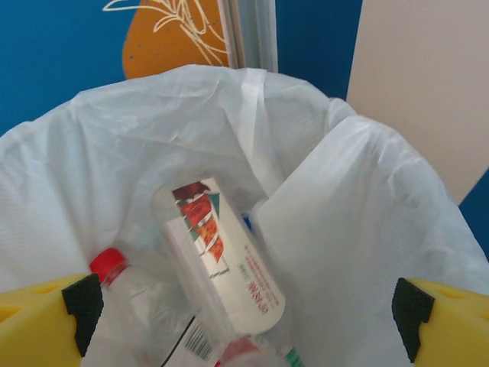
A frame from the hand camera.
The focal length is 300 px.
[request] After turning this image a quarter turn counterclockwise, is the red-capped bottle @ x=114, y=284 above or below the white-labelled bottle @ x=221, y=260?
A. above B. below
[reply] B
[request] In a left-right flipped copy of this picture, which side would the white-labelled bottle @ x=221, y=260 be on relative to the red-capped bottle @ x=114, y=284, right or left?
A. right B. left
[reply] B
